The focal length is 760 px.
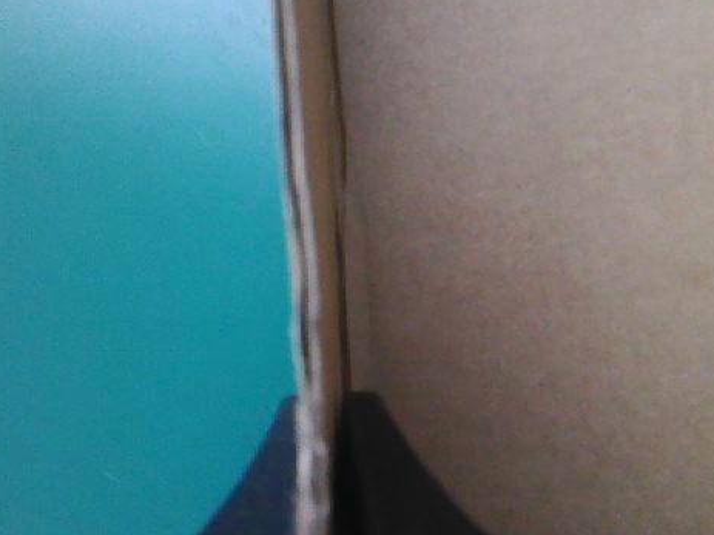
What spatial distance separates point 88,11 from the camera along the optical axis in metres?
0.309

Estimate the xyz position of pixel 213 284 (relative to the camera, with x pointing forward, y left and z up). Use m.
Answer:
(0.298, 0.057, -0.007)

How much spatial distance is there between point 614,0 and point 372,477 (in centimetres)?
15.3

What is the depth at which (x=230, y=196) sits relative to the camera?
287 millimetres

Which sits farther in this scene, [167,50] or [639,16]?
[167,50]

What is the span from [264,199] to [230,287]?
0.039m

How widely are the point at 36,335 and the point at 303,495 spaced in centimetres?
30.9

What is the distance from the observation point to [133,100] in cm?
30.4

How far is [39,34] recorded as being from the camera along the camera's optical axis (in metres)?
0.326

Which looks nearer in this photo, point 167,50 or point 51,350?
point 167,50

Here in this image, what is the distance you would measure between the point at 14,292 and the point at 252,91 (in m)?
0.173

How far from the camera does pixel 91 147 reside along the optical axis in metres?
0.321

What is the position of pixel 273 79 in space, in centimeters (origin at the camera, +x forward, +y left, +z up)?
(26.8, 3.0, 6.7)

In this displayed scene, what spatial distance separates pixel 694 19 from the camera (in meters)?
0.188

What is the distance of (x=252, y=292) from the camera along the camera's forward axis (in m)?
0.289

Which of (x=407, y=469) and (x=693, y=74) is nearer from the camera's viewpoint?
(x=407, y=469)

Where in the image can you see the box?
[577,228]

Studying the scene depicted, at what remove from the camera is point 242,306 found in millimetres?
293
